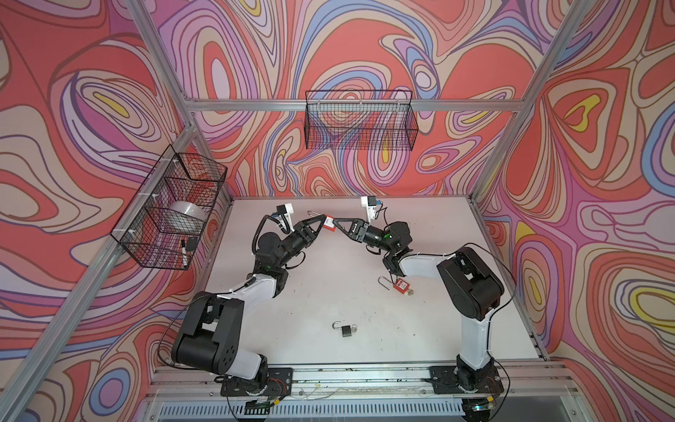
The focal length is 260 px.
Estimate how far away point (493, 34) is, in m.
0.793
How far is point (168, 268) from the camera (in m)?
0.692
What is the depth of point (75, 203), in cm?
54.3
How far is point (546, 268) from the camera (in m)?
0.838
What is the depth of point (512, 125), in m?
0.996
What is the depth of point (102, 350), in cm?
59.9
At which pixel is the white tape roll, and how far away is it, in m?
(181, 214), 0.703 m
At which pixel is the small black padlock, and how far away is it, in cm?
(347, 331), 83.1 cm
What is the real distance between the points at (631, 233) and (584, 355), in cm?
36.0
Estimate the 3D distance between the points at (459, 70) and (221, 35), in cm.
76.5
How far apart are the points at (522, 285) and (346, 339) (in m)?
0.687
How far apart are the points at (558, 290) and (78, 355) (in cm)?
125.2
